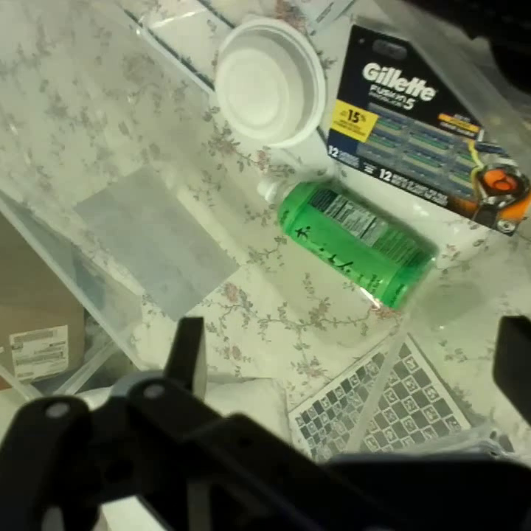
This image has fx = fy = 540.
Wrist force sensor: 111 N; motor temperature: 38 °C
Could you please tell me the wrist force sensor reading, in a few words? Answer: 111 N
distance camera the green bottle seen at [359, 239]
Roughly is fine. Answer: 0.51 m
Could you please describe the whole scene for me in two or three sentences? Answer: The camera looks down at a pale surface with a floral pattern, where several household items are laid out. Among them are a bottle of green liquid, a white bowl, a Gillette razor blade pack and a sheet printed with a grid of small pictures. Dark gripper parts show at the bottom of the view, and part of a brown box with a white label is at the left.
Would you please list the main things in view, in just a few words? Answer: Bottle, bowl, razor blade pack, grey rectangle, printed sheet, brown box
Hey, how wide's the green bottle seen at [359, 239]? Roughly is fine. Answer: 0.07 m
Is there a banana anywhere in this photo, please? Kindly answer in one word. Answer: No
